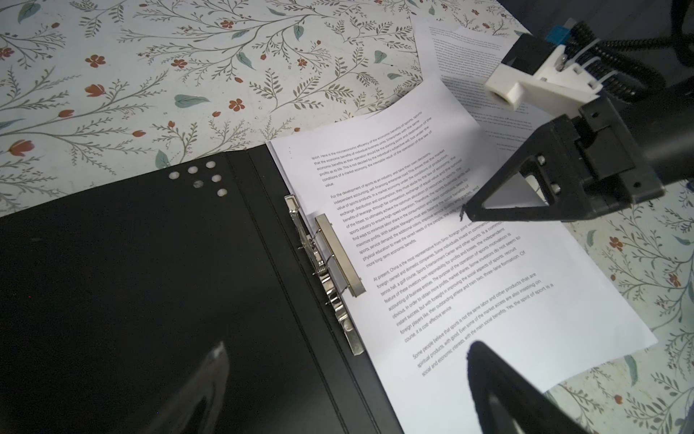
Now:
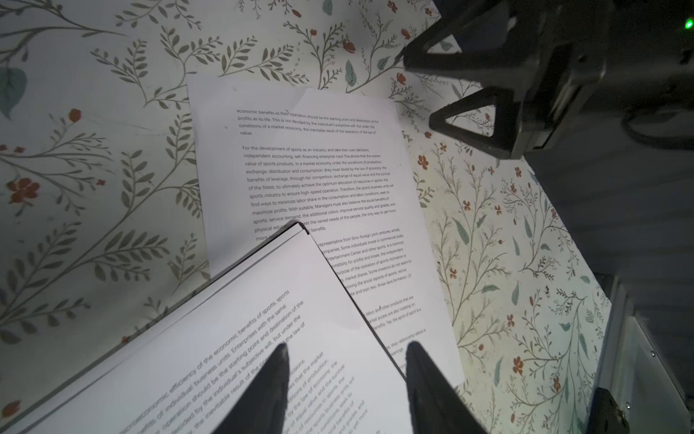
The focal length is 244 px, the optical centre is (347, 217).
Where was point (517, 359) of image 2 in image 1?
[615, 239]
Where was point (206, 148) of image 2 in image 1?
[369, 61]
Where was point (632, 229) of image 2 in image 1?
out of view
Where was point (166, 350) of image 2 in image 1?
[353, 129]
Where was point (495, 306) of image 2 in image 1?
hidden
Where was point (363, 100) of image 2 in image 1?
[457, 54]
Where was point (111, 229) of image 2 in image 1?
[331, 81]
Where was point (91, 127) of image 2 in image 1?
[324, 47]
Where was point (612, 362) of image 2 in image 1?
out of view
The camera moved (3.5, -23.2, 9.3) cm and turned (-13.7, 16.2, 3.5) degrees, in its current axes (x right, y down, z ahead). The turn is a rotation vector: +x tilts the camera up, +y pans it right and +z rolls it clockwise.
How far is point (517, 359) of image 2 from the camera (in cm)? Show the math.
Match in image 1: (615, 239)
Lens distortion: small, but non-square pixels can throw off triangulation
Depth ≈ 28.7 cm
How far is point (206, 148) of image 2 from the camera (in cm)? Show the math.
Match in image 1: (369, 61)
Lens distortion: small, but non-square pixels can throw off triangulation
Depth ≈ 18.8 cm
